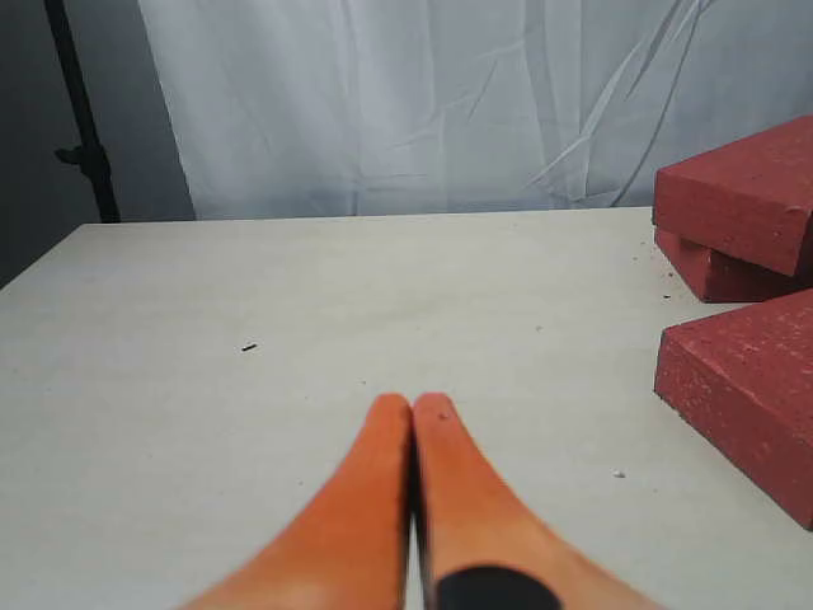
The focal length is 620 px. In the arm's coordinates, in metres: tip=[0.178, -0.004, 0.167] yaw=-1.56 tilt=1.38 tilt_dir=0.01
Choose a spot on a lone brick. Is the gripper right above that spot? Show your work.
Lone brick: pixel (750, 383)
Where the gripper would land: below the picture
Error right in the picture ≈ 0.186 m
Error up in the picture ≈ 0.180 m
Picture right, in the arm's axes = (cos(yaw), sin(yaw)) = (cos(-1.56), sin(-1.56)) = (0.011, -1.000)
Picture up, in the arm's axes = (-sin(yaw), cos(yaw)) = (1.000, 0.011)
Move = error right × picture right + error up × picture up = 0.186 × (0.011, -1.000) + 0.180 × (1.000, 0.011) = (0.182, -0.184) m
Goal = tip + move = (0.178, -0.004) + (0.182, -0.184) = (0.360, -0.188) m
Length of the move = √(0.182² + (-0.184)²) = 0.259 m
Lined up (within 0.02 m)? 0.259 ≥ 0.02, so no
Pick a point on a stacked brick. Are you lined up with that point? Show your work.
Stacked brick: pixel (743, 191)
Where the gripper would land: below the picture
Error right in the picture ≈ 0.240 m
Error up in the picture ≈ 0.330 m
Picture right, in the arm's axes = (cos(yaw), sin(yaw)) = (cos(-1.56), sin(-1.56)) = (0.011, -1.000)
Picture up, in the arm's axes = (-sin(yaw), cos(yaw)) = (1.000, 0.011)
Move = error right × picture right + error up × picture up = 0.240 × (0.011, -1.000) + 0.330 × (1.000, 0.011) = (0.333, -0.236) m
Goal = tip + move = (0.178, -0.004) + (0.333, -0.236) = (0.511, -0.240) m
Length of the move = √(0.333² + (-0.236)²) = 0.408 m
Lined up (within 0.02 m)? 0.408 ≥ 0.02, so no
